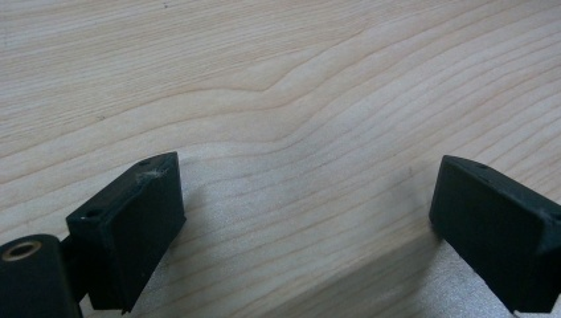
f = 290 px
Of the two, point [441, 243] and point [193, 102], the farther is point [193, 102].
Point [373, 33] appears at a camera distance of 0.14m.
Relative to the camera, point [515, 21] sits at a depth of 0.14m.
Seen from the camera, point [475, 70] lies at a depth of 0.13m.
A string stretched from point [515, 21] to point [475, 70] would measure 0.04m.
